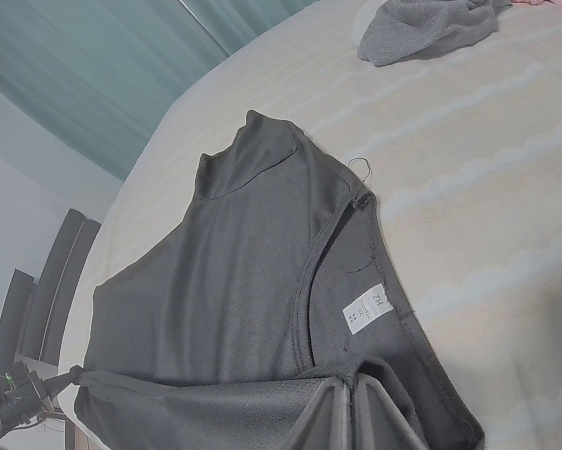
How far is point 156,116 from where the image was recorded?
1.834 m

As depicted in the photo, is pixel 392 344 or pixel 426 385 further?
pixel 392 344

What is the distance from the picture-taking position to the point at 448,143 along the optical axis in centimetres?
17.0

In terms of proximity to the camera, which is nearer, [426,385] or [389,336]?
[426,385]

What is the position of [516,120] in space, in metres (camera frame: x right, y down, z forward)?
(0.177, -0.089, 0.140)

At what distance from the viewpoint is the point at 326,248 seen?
19.1 cm

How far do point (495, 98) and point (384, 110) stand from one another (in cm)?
10.9

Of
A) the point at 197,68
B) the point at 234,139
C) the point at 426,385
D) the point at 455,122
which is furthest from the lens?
the point at 197,68

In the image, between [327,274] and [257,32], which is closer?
[327,274]

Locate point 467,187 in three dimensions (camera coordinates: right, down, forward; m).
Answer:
(0.125, -0.029, 0.144)

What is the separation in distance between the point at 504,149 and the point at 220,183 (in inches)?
12.83

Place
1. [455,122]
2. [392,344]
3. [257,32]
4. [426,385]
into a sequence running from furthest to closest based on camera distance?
[257,32], [455,122], [392,344], [426,385]

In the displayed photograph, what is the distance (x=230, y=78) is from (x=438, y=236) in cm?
80.4

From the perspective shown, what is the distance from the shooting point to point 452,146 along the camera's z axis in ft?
0.546

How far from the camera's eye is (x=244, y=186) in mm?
310

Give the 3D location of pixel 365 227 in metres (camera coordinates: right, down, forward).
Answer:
(0.061, 0.001, 0.178)

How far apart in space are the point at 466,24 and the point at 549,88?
129 mm

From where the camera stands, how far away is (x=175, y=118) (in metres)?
0.956

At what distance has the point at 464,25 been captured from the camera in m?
0.197

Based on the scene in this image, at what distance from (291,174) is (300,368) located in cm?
18.3

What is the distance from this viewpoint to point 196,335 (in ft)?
0.773

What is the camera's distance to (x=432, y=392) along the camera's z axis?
0.324 feet

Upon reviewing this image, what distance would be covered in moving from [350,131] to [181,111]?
2.998 ft
